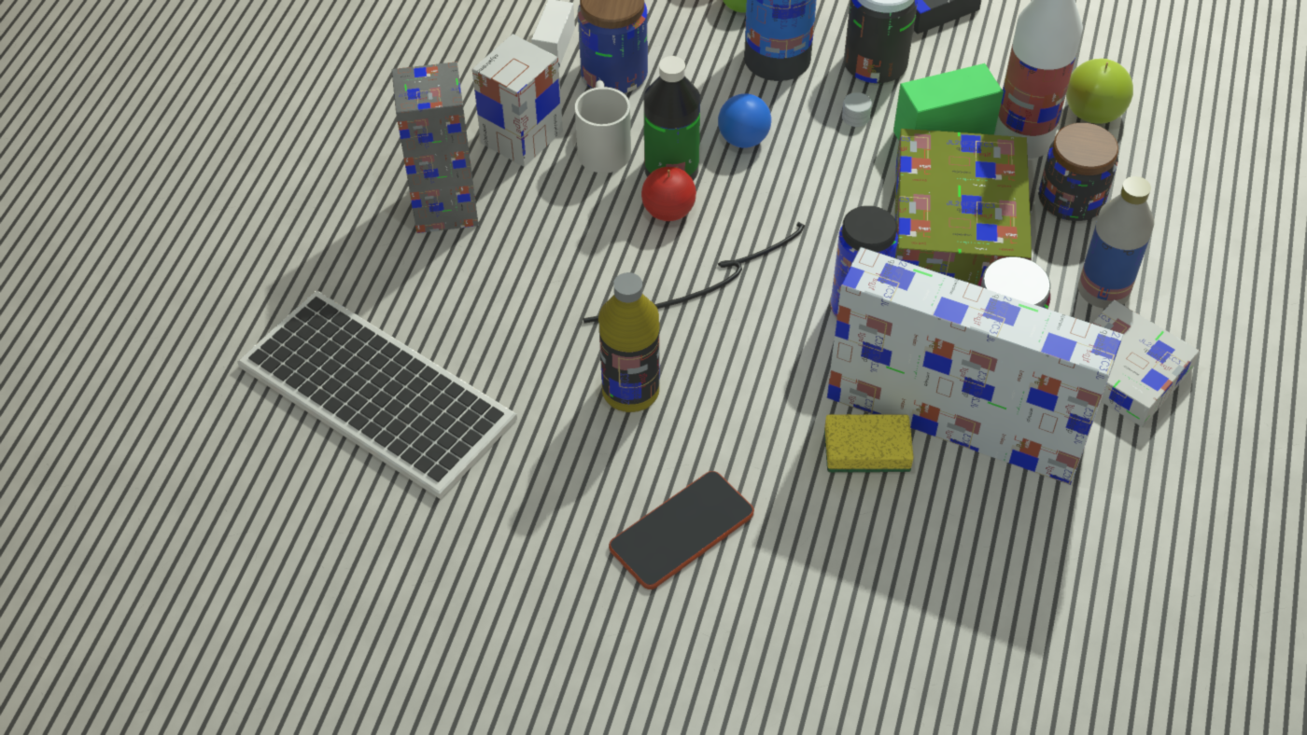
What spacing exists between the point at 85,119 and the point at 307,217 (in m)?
0.348

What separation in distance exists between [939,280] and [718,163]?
1.509 ft

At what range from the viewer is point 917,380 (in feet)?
5.945

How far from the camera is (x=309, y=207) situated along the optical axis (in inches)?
82.05

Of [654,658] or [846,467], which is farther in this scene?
[846,467]

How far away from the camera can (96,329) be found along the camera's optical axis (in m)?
1.971

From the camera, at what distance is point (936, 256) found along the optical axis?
1969mm

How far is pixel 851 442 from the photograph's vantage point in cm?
183.6

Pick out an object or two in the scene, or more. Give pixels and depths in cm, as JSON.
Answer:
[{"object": "mug", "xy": [603, 129], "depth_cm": 205.6}, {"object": "box", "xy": [435, 146], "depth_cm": 194.7}]

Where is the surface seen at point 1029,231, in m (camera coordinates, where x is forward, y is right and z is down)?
(1.978, 0.435, -0.157)

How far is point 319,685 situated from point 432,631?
0.123 m

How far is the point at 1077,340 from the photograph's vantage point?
170.3 centimetres

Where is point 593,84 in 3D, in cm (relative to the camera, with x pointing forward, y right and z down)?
(219.0, -7.7, -36.4)

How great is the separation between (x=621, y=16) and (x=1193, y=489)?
880 millimetres

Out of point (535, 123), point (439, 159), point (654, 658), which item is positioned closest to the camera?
point (654, 658)

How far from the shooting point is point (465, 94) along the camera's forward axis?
2.201 metres

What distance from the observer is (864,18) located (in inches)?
83.74
